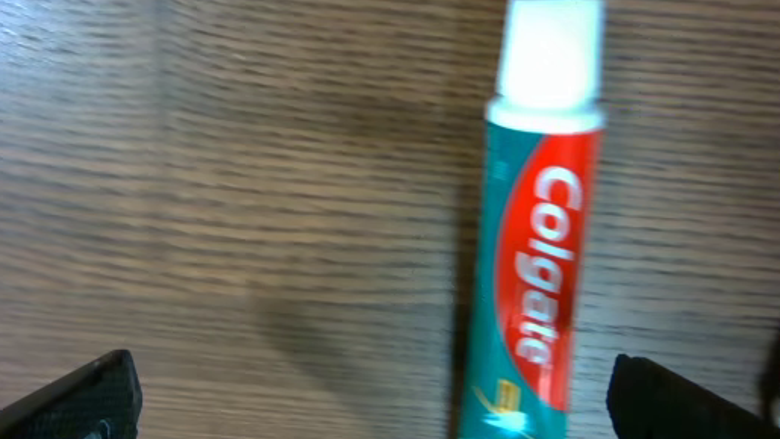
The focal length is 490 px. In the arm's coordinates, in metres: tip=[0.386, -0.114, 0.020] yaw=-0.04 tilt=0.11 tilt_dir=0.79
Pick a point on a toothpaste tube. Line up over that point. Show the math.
Toothpaste tube: pixel (547, 120)
Going straight down, the gripper lands at: (377, 294)
Offset right in the picture ≈ 0.030 m
Offset up in the picture ≈ 0.048 m
Picture right, in the arm's axes = (cos(yaw), sin(yaw)) = (cos(-0.04), sin(-0.04)) = (0.999, -0.040)
Picture up, in the arm's axes = (-sin(yaw), cos(yaw)) = (0.040, 0.999)
Move = offset right × picture right + offset up × picture up = 0.030 × (0.999, -0.040) + 0.048 × (0.040, 0.999) = (0.032, 0.047) m
New position = tip + move = (0.386, -0.114) + (0.032, 0.047) = (0.418, -0.067) m
Length of the move = √(0.032² + 0.047²) = 0.057 m
Lined up already (within 0.02 m)? 0.057 ≥ 0.02, so no
